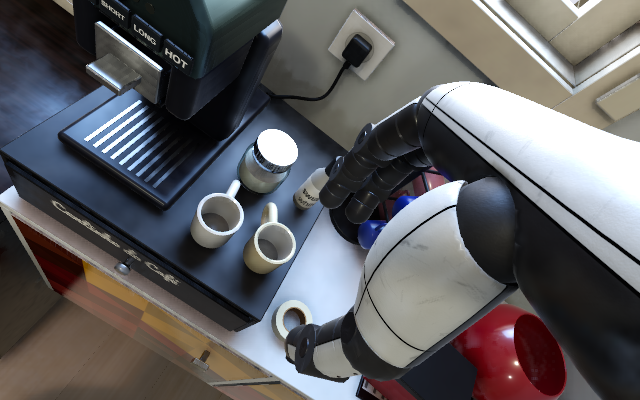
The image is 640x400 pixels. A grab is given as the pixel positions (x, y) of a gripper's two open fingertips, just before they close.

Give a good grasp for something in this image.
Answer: [[245, 227], [293, 264]]

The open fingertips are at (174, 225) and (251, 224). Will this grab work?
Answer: Yes

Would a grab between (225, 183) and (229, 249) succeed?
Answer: Yes

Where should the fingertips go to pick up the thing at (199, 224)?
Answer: [[176, 223], [247, 215]]

